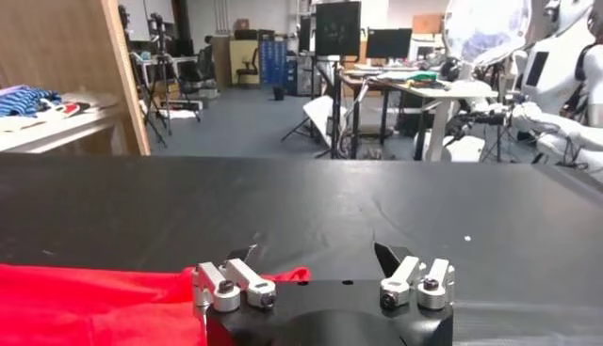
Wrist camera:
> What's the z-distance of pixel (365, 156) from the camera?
The distance between the lens and pixel (365, 156) is 2.84 metres.
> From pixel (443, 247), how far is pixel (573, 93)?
Pixel (573, 93) lies at a distance from pixel (443, 247) of about 1.61 metres.
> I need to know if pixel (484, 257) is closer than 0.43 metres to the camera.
Yes
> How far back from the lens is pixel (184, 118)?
The distance between the lens and pixel (184, 118) is 4.43 metres.
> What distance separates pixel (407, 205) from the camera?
Pixel (407, 205) appears at a camera distance of 0.43 metres.
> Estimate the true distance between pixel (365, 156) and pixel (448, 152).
Going straight from pixel (365, 156) to pixel (448, 152) covers 0.69 metres.
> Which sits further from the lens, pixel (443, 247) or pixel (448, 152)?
In this photo, of pixel (448, 152) and pixel (443, 247), the more distant one is pixel (448, 152).
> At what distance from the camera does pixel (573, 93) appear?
Pixel (573, 93) lies at roughly 1.42 metres from the camera.
